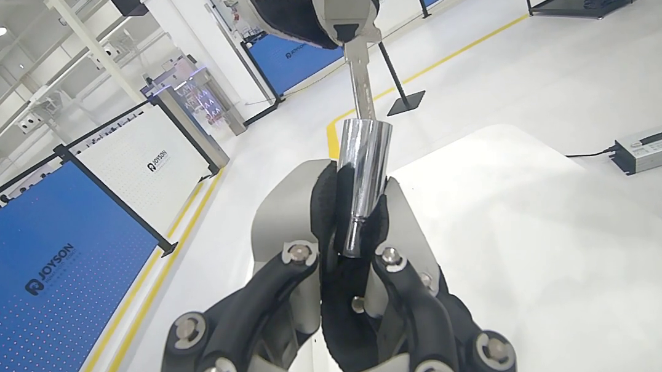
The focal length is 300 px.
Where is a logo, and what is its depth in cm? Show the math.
Pixel: (47, 275)
Opposite edges: (28, 293), (73, 247)
Apparent size = √((73 - 28)² + (293 - 247)²) = 64 px
Real size ≈ 37.4 cm
Depth = focal length × real size / apparent size = 300 × 37.4 / 64 = 175.3 cm
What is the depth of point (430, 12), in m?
4.70
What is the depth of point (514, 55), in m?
2.20
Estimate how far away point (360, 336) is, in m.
0.11
